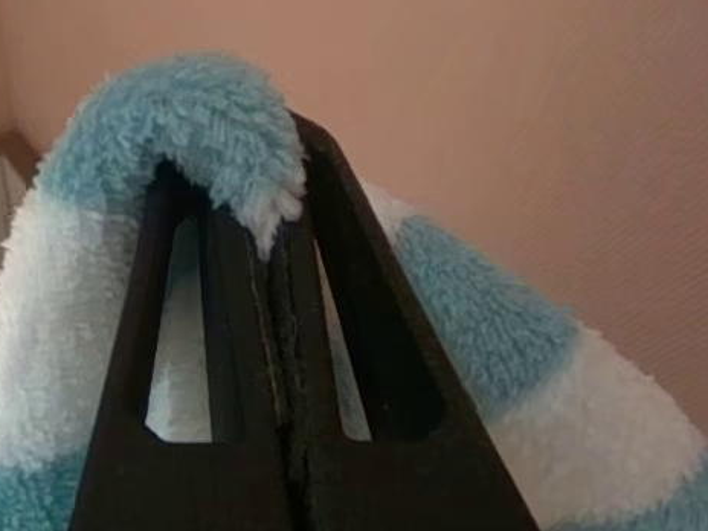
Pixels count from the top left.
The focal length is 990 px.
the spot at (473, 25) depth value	0.27 meters
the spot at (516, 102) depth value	0.27 meters
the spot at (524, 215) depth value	0.28 meters
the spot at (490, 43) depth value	0.26 meters
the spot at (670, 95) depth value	0.23 meters
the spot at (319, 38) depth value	0.32 meters
